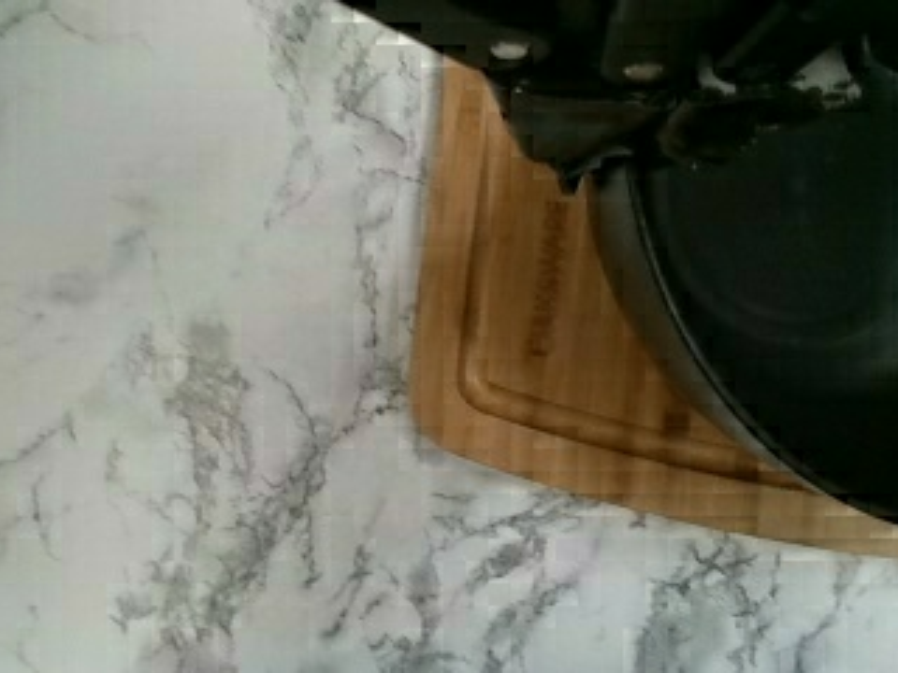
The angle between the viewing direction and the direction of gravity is 9 deg.
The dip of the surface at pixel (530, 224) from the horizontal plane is 1 deg.
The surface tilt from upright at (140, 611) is 90 deg.
